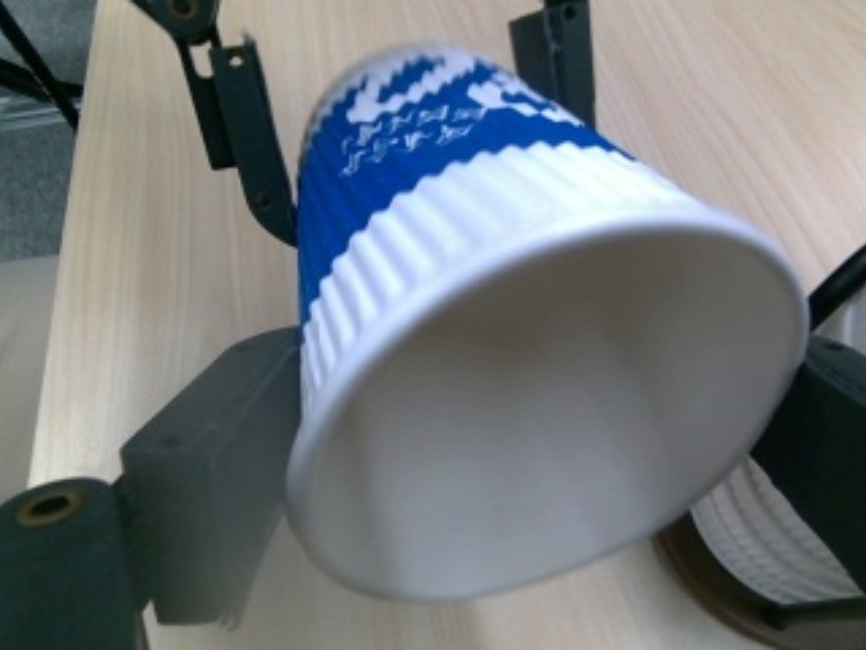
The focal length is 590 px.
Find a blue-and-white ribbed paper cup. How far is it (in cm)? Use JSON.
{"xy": [510, 385], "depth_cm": 11.7}
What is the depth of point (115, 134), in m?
0.329
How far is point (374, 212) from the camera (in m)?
0.086
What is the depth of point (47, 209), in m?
1.061
